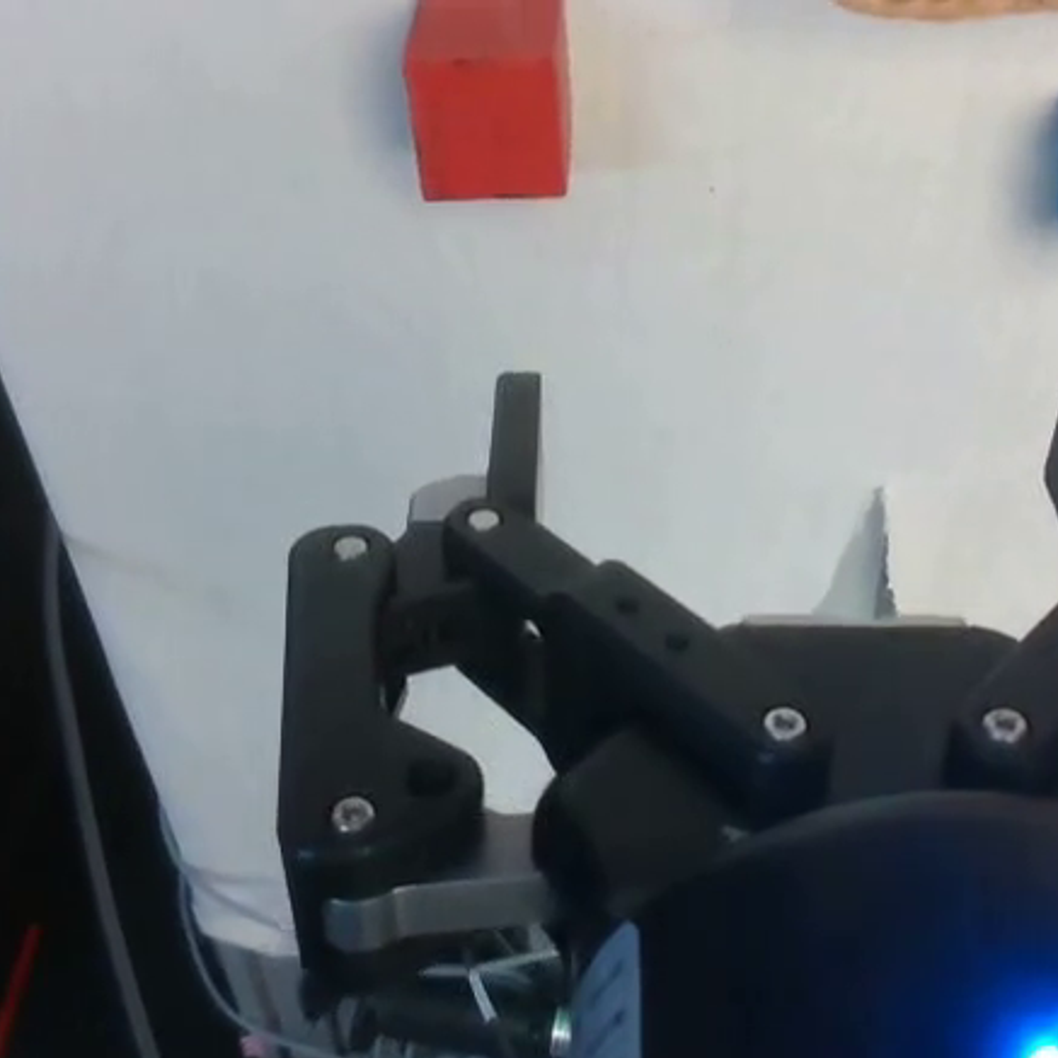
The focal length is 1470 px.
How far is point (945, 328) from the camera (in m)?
0.58
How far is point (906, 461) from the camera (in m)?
0.63
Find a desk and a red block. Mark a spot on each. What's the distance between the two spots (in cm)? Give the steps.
Desk: at (785, 318), depth ≈ 58.5 cm
Red block: at (490, 95), depth ≈ 47.2 cm
Difference in the image plane ≈ 11.9 cm
Depth difference = 58.5 - 47.2 = 11.3 cm
Distance = sqrt(difference in the image plane^2 + depth difference^2) = sqrt(11.9^2 + 11.3^2) = 16.4 cm
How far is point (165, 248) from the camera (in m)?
0.57
